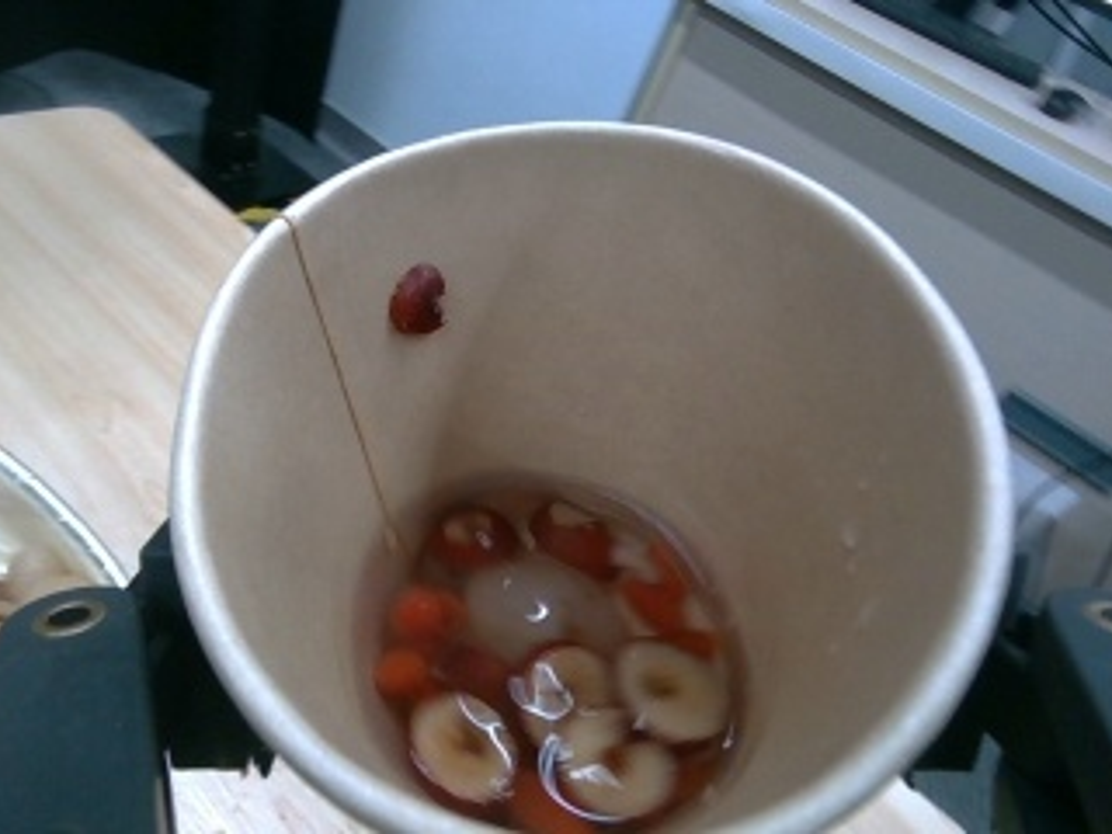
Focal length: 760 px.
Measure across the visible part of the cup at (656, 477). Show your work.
True size: about 7.6 cm
Endpoints: (175, 477), (1006, 477)
Apparent size = 1006 - 175 = 831 px
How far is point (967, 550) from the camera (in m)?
0.07
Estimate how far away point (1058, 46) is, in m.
1.61
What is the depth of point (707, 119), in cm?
133.1
